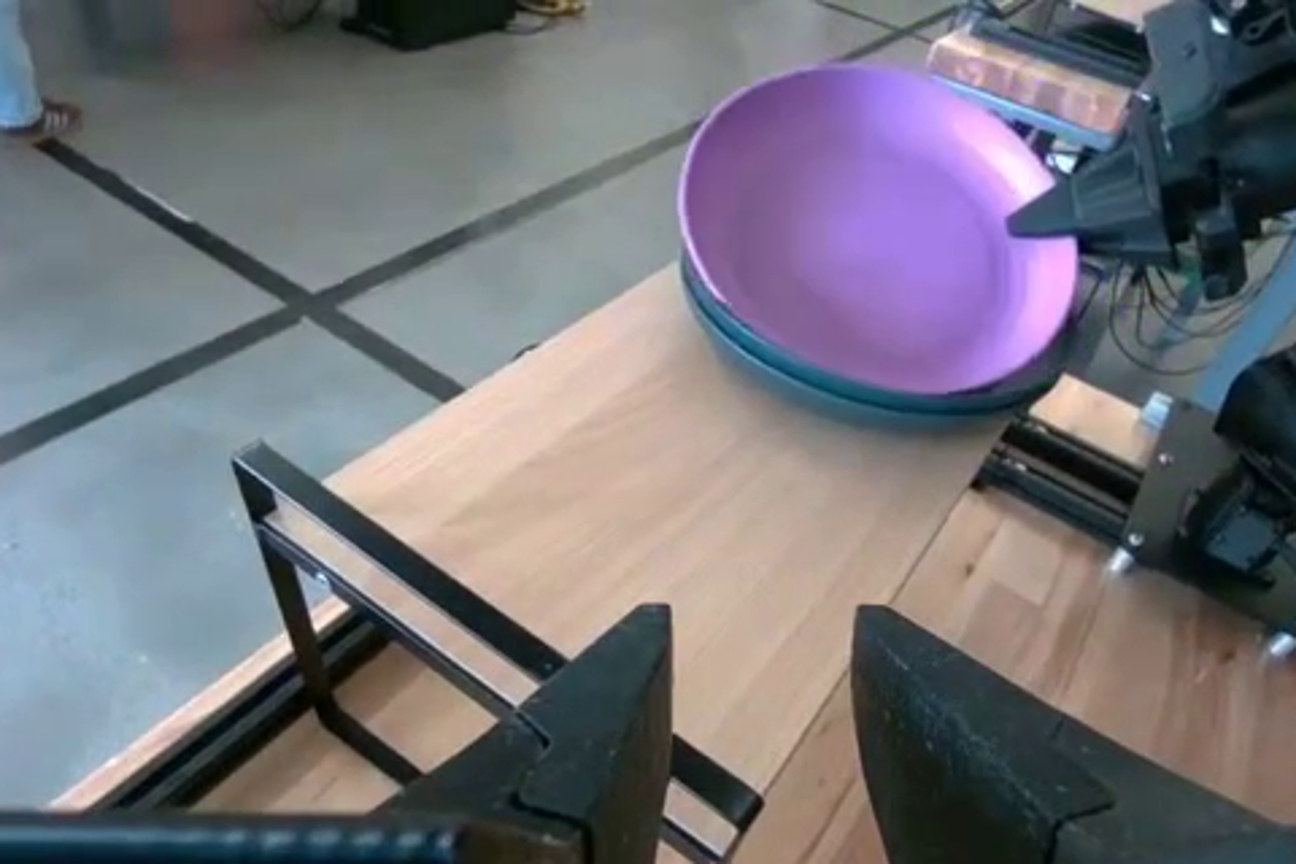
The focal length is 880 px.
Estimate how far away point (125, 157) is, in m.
2.464
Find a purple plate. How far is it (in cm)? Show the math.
Location: (859, 176)
Edges: (698, 133), (1062, 315)
Size in the image = √((1062 − 698)² + (315 − 133)²) = 407 px
Physical size ≈ 20.0 cm
Depth = focal length × physical size / size in the image = 880 × 20.0 / 407 = 43.2 cm
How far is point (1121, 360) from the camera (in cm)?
234.9
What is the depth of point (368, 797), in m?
0.393
